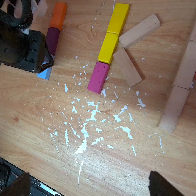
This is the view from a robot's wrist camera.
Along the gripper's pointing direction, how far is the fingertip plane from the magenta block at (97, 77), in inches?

8.1 inches.

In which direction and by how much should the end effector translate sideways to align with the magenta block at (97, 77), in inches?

Right 0.5 inches.

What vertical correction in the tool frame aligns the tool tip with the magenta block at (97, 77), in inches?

Up 0.9 inches.

